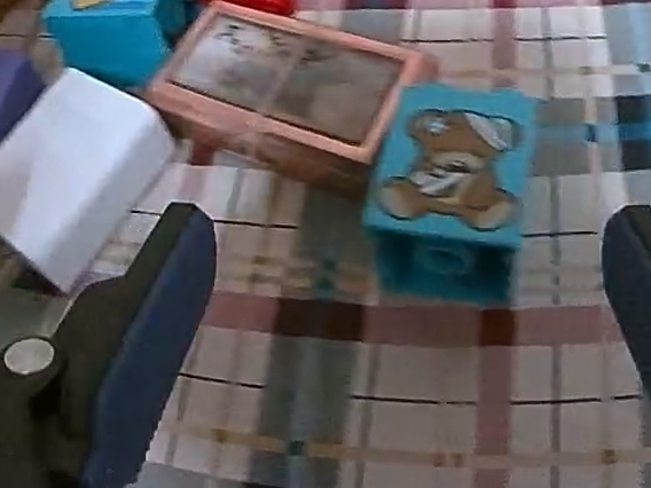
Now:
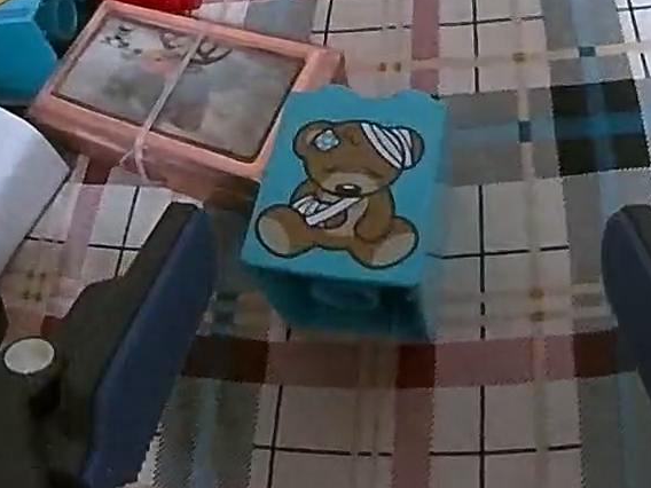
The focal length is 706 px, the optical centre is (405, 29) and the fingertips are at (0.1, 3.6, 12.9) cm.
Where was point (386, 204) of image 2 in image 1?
[490, 179]
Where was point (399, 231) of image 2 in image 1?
[501, 201]
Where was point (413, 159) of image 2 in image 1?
[512, 143]
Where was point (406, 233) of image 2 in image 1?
[507, 202]
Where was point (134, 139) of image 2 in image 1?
[247, 123]
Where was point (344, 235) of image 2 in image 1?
[454, 203]
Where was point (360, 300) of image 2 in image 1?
[458, 265]
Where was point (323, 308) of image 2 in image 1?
[421, 274]
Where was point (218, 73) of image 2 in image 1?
[325, 70]
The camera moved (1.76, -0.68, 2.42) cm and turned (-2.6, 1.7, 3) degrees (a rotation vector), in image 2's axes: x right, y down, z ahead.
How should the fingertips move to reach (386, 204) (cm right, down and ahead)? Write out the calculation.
Same point in image 1: (490, 179)
Lens distortion: small
Without the rotation = (490, 179) rotated by (2.6, -1.7, -3) degrees = (475, 141)
Parallax in x = 475 − 386 = 89 px
Pixels from centre = 475 − 405 = 70 px
Depth = (focal length × move right − pixels from centre × move ahead) / parallax = (706 × 1.76 − 70 × 2.42) / 89 = (1242.56 − 169.4) / 89 = 1073.16 / 89 = 12.1 cm
Right of the camera = (x − centre x) × depth / focal length = (386 − 405) × 12.1 / 706 = -0.3 cm
Down from the camera = (y − centre y) × depth / focal length = (204 − 29) × 12.1 / 706 = 3.0 cm
From the fingertips = (right, down, depth) − fingertips = (-0.3, 3.0, 12.1) − (0.1, 3.6, 12.9) = (-0.4, -0.6, -0.8) cm
Between the fingers? yes
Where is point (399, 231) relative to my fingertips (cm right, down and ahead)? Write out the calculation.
Same point in image 1: (501, 201)
Lens distortion: small
Without the rotation = (501, 201) rotated by (2.6, -1.7, -3) degrees = (487, 162)
Parallax in x = 487 − 399 = 88 px
Pixels from centre = 487 − 405 = 82 px
Depth = (focal length × move right − pixels from centre × move ahead) / parallax = (706 × 1.76 − 82 × 2.42) / 88 = (1242.56 − 198.44) / 88 = 1044.12 / 88 = 11.9 cm
Right of the camera = (x − centre x) × depth / focal length = (399 − 405) × 11.9 / 706 = -0.1 cm
Down from the camera = (y − centre y) × depth / focal length = (231 − 29) × 11.9 / 706 = 3.4 cm
From the fingertips = (right, down, depth) − fingertips = (-0.1, 3.4, 11.9) − (0.1, 3.6, 12.9) = (-0.2, -0.2, -1.0) cm
Between the fingers? yes
